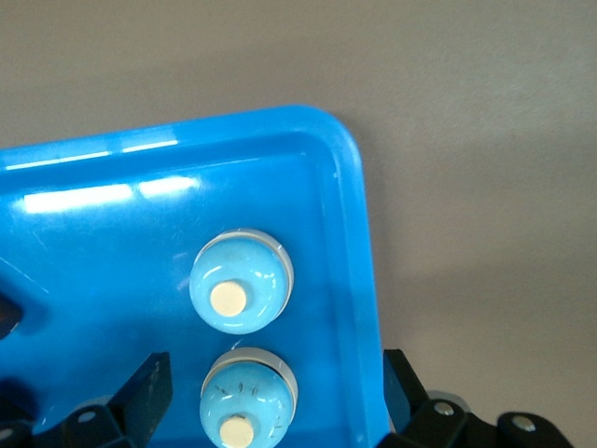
the point at (x=48, y=116) camera distance ... 9.3 inches
camera-to-blue bell at (x=245, y=406) distance ... 8.2 inches
depth reading for the point at (x=153, y=423) ... 5.1 inches
measured depth of the point at (x=265, y=113) ... 7.5 inches
real distance the blue bell at (x=245, y=406) to the point at (x=73, y=303) ... 5.6 inches
